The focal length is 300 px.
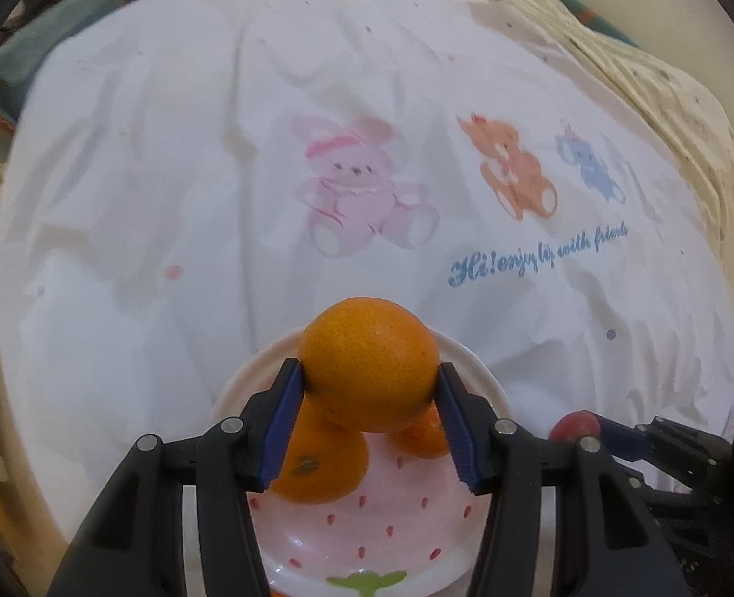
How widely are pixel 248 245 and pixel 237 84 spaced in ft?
0.625

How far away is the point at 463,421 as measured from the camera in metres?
0.079

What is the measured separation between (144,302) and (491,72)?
1.614 ft

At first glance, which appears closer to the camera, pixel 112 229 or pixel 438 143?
pixel 112 229

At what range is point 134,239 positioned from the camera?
172mm

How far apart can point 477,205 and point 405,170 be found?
0.224ft

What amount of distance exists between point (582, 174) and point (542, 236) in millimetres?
139

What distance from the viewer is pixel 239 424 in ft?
0.244

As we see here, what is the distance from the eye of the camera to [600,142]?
32.4 cm

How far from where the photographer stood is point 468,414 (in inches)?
3.24

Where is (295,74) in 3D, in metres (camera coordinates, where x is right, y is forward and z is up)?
(-0.078, 0.254, 0.241)

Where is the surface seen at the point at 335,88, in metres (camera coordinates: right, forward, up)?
(-0.033, 0.259, 0.219)

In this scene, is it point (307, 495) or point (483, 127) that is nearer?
point (307, 495)

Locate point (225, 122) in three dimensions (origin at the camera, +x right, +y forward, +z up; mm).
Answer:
(-128, 217, 158)

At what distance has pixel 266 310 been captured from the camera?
0.185m

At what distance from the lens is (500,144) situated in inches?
10.67

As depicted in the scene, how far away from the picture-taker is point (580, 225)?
25.6 cm

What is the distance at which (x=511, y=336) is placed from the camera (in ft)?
0.669

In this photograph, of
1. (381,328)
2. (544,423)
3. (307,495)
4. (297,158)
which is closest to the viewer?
(381,328)

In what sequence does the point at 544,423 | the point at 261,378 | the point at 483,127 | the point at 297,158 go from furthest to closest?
the point at 483,127, the point at 297,158, the point at 544,423, the point at 261,378

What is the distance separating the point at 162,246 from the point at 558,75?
69.9cm

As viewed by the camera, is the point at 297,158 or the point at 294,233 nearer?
the point at 294,233

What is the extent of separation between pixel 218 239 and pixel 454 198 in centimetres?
18.6
